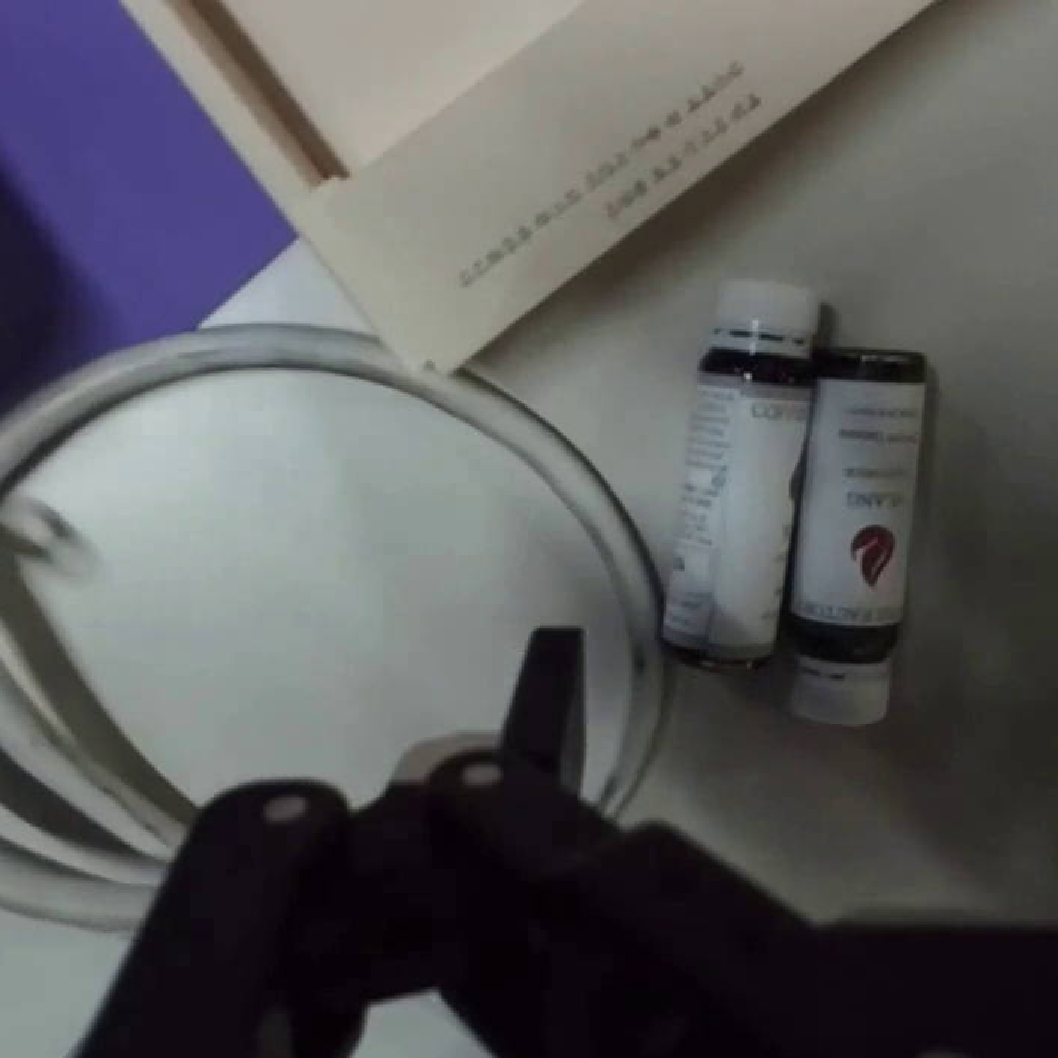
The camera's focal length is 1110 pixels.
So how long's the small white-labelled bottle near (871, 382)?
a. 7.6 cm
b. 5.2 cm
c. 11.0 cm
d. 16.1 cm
a
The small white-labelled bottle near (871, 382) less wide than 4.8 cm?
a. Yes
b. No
a
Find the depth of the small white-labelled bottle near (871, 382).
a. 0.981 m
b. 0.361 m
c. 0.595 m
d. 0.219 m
d
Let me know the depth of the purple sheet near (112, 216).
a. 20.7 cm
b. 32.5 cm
a
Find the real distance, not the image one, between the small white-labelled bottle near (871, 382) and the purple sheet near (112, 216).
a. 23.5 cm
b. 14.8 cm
b
